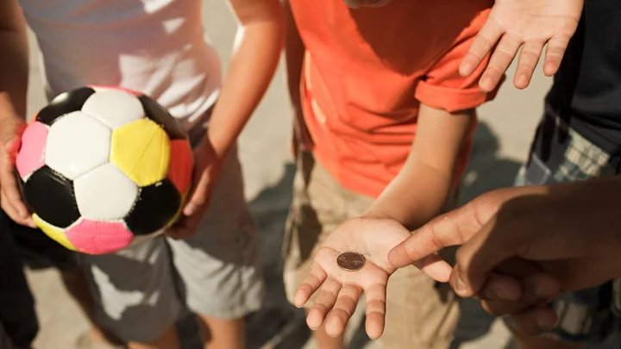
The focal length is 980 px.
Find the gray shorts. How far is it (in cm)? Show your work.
Location: (183, 270)
Edge pixels: (98, 320), (255, 227)
Apparent span = √((255 - 98)² + (320 - 227)²) = 182 px
Actual span ≈ 20.5 cm
Distance from the camera = focal length · actual span / apparent span = 980 · 20.5 / 182 = 110.4 cm
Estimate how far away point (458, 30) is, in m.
0.86
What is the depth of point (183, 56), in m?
0.98
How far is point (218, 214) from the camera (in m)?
1.07
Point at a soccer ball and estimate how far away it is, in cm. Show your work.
Location: (103, 169)
Edge pixels: (19, 176), (191, 162)
Apparent span = √((191 - 19)² + (176 - 162)²) = 173 px
Actual span ≈ 15.9 cm
Distance from the camera = focal length · actual span / apparent span = 980 · 15.9 / 173 = 90.1 cm
